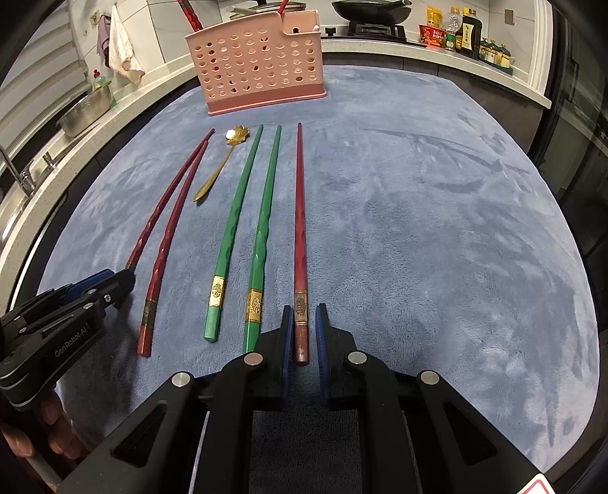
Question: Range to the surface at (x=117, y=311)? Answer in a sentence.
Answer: The camera is separated from the surface at (x=117, y=311) by 0.139m.

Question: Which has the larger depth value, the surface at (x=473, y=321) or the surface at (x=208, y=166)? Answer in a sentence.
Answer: Out of the surface at (x=473, y=321) and the surface at (x=208, y=166), the one further from the camera is the surface at (x=208, y=166).

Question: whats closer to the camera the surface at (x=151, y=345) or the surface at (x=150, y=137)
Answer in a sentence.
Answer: Checking the surface at (x=151, y=345) against the surface at (x=150, y=137), the one with less depth is the surface at (x=151, y=345).

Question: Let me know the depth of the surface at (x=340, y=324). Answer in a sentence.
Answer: The photo places the surface at (x=340, y=324) at a depth of 0.120m.

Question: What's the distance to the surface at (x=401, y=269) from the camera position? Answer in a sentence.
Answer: As far as I can tell, the surface at (x=401, y=269) is 0.133m from the camera.

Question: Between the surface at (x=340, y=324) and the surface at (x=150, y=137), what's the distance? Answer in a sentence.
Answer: The real-world distance between the surface at (x=340, y=324) and the surface at (x=150, y=137) is approximately 0.432m.

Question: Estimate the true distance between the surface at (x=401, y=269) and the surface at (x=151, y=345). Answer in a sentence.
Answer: The vector from the surface at (x=401, y=269) to the surface at (x=151, y=345) has a length of 0.167m.

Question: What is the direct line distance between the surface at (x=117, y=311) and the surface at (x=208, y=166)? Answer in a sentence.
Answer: The actual distance between the surface at (x=117, y=311) and the surface at (x=208, y=166) is close to 0.164m.

